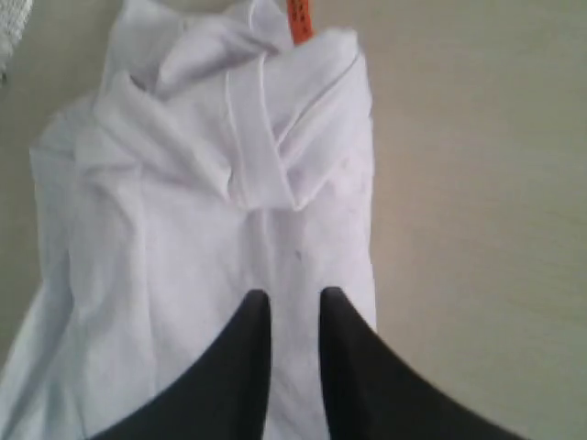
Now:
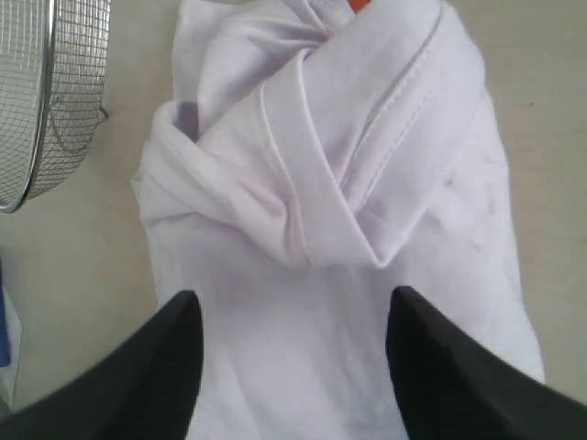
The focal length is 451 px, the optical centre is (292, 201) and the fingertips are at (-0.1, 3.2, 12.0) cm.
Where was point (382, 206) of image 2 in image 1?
[301, 172]
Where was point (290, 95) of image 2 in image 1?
[252, 84]
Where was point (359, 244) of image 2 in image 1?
[286, 192]
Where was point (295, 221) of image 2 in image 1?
[239, 173]
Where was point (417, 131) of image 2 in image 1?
[330, 126]
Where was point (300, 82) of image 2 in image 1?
[260, 76]
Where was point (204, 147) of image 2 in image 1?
[169, 109]
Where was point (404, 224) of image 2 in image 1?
[314, 184]
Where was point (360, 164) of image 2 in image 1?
[293, 140]
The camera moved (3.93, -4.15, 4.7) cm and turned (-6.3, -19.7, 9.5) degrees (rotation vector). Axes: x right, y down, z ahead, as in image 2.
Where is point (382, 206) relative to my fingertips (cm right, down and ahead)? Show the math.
Same point in image 1: (301, 172)
Lens distortion: small
Corrected for the turn = (301, 172) rotated by (6.3, 19.7, -9.5) degrees = (454, 103)
Parallax in y = 103 - 206 = -103 px
Pixels from centre = 103 - 201 = -98 px
Depth = (focal length × move down - pixels from centre × move ahead) / parallax = (451 × (-4.15) - (-98) × 4.7) / (-103) = (-1871.65 - (-460.6)) / (-103) = -1411.05 / (-103) = 13.7 cm
Right of the camera = (x - centre x) × depth / focal length = (382 - 292) × 13.7 / 451 = 2.7 cm
Down from the camera = (y - centre y) × depth / focal length = (206 - 201) × 13.7 / 451 = 0.2 cm
Offset = (right, down, depth) - fingertips = (2.7, 0.2, 13.7) - (-0.1, 3.2, 12.0) = (2.8, -3.0, 1.7) cm
Between the fingers? no
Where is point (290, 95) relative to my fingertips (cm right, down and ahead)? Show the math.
Same point in image 1: (252, 84)
Lens distortion: small
Corrected for the turn = (252, 84) rotated by (6.3, 19.7, -9.5) degrees = (386, 21)
Parallax in x = 386 - 290 = 96 px
Pixels from centre = 386 - 292 = 94 px
Depth = (focal length × move right - pixels from centre × move ahead) / parallax = (451 × 3.93 - 94 × 4.7) / 96 = (1772.43 - 441.8) / 96 = 1330.63 / 96 = 13.9 cm
Right of the camera = (x - centre x) × depth / focal length = (290 - 292) × 13.9 / 451 = -0.1 cm
Down from the camera = (y - centre y) × depth / focal length = (95 - 201) × 13.9 / 451 = -3.3 cm
Offset = (right, down, depth) - fingertips = (-0.1, -3.3, 13.9) - (-0.1, 3.2, 12.0) = (0.0, -6.5, 1.9) cm
Between the fingers? no
